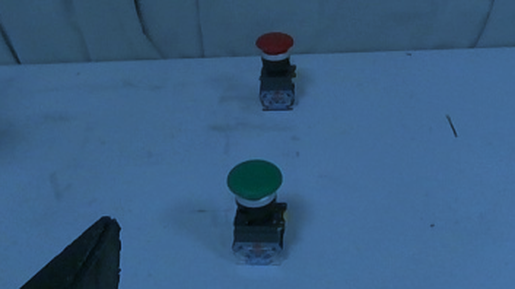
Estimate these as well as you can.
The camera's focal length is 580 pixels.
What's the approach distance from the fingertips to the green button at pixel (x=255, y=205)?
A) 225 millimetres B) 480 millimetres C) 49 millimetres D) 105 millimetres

A

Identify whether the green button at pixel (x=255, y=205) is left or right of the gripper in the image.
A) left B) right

A

